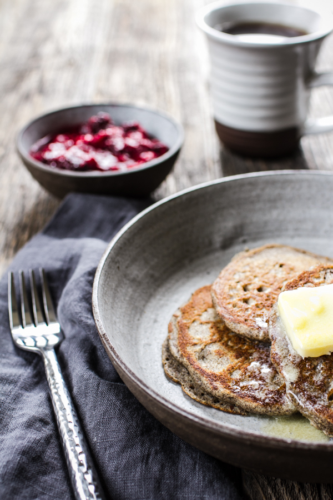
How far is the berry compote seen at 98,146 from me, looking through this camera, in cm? 51.7 cm
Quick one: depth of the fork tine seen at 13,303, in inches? 16.7 in
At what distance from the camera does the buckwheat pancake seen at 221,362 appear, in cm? 37.2 cm
